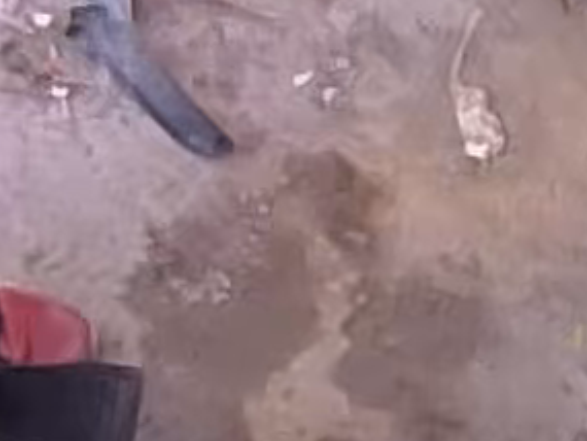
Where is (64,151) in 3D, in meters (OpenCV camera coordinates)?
(-0.229, -0.069, 1.597)

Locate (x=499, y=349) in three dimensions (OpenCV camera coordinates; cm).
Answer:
(20.2, 12.6, 154.4)

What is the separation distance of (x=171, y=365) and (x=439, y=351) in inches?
10.35

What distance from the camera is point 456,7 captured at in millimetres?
1597

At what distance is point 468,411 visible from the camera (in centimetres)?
153.0

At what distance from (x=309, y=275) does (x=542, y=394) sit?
257 mm

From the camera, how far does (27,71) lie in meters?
1.61

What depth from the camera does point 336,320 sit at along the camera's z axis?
1.56 meters

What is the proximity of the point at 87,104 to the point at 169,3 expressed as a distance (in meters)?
0.13

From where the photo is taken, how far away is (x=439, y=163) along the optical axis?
5.195 ft

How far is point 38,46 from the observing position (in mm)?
1608

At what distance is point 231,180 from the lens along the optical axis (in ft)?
5.19

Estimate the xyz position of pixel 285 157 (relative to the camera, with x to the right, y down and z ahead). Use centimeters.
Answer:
(-0.8, -6.3, 159.0)

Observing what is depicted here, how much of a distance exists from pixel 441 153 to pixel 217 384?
0.32 meters

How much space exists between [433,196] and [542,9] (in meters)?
0.22

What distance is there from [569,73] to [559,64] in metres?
0.01

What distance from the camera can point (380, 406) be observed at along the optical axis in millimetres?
1541

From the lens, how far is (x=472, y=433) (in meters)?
1.52
